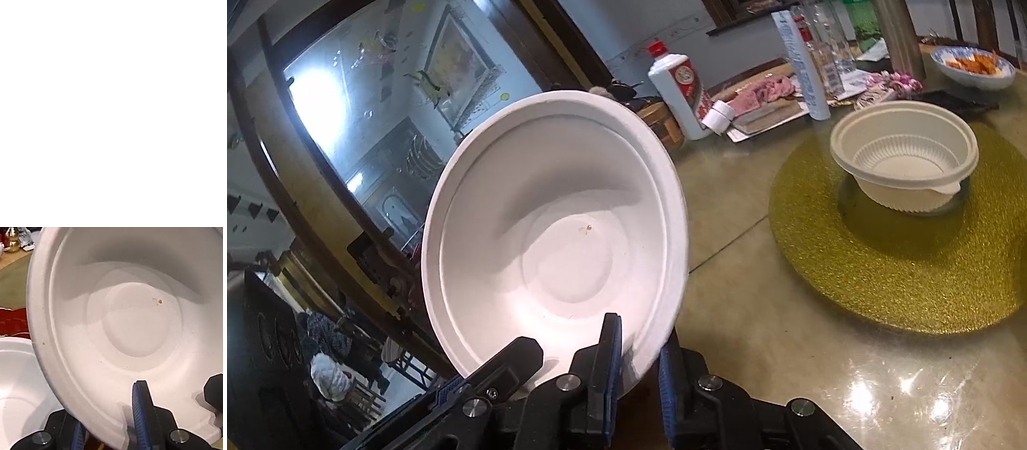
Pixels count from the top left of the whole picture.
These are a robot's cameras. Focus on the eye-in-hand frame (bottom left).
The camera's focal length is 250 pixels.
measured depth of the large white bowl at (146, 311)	0.163 m
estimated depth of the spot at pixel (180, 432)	0.082 m
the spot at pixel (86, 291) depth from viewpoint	0.143 m
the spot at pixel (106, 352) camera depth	0.150 m
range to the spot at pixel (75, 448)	0.082 m
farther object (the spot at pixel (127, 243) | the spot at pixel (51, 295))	the spot at pixel (127, 243)
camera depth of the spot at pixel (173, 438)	0.079 m
